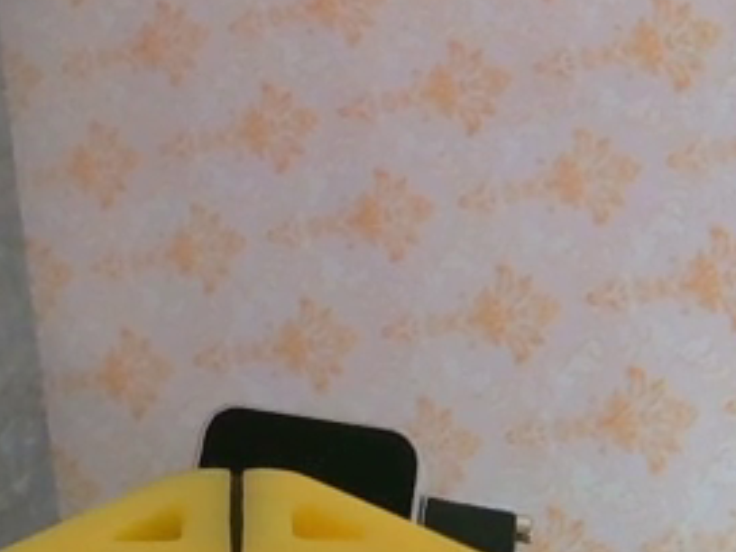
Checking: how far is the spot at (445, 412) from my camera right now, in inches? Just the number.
26.4
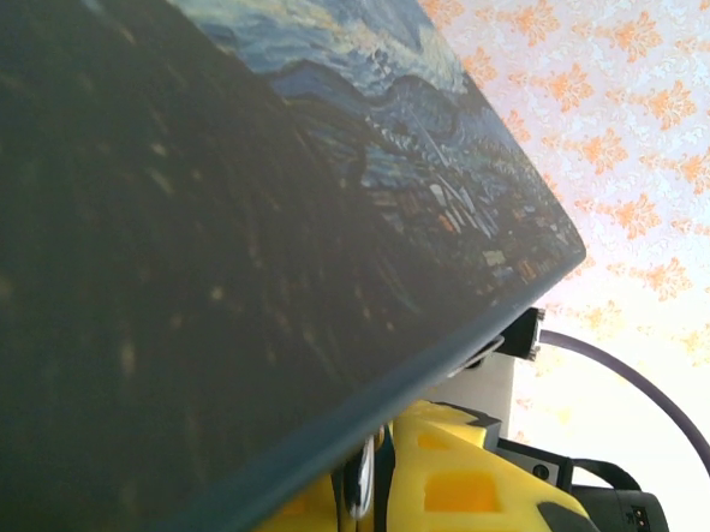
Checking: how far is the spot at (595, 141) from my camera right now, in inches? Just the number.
23.9
